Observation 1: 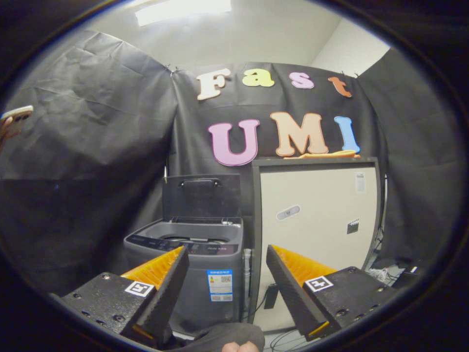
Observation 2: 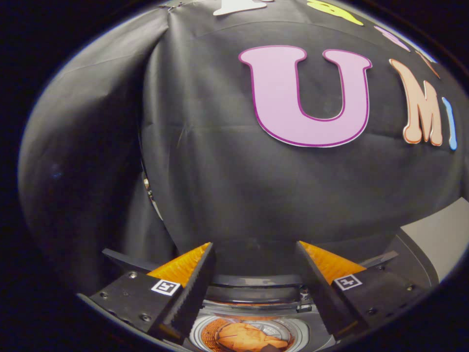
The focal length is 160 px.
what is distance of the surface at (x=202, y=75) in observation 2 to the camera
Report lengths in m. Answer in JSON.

{"estimate_m": 0.30}

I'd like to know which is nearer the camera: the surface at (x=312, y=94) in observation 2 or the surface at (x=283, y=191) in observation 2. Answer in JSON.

{"estimate": "surface at (x=312, y=94) in observation 2"}

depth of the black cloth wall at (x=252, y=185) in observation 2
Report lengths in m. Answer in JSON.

{"estimate_m": 0.39}

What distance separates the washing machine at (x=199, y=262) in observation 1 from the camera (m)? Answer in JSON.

{"estimate_m": 0.34}

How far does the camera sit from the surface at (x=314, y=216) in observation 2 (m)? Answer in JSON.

{"estimate_m": 0.38}

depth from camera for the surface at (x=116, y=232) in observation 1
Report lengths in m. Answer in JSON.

{"estimate_m": 0.53}

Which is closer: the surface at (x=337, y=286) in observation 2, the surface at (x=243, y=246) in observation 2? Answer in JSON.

{"estimate": "surface at (x=337, y=286) in observation 2"}

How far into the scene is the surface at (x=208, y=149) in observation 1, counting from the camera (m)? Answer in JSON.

{"estimate_m": 0.94}

